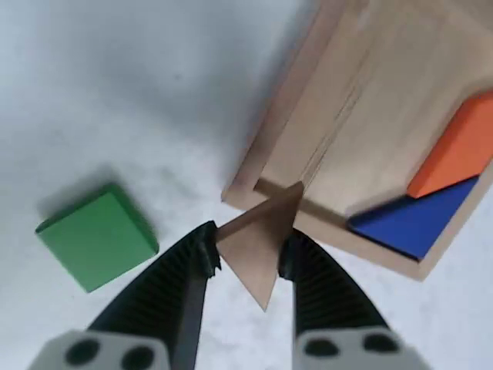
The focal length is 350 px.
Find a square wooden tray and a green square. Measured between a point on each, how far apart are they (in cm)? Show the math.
Square wooden tray: pixel (380, 73), depth ≈ 14.6 cm
Green square: pixel (100, 238), depth ≈ 13.8 cm
Offset across the image ≈ 13.2 cm
Depth offset = 14.6 − 13.8 = 0.8 cm
Straight-line distance = √(offset across the image² + depth offset²) = √(13.2² + 0.8²) = 13.2 cm
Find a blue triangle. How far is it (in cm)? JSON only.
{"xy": [408, 223], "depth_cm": 17.5}
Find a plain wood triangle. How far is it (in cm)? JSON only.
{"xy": [250, 240], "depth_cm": 11.6}
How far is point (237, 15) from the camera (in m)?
0.126
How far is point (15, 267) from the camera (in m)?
0.141
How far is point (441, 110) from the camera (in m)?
0.160
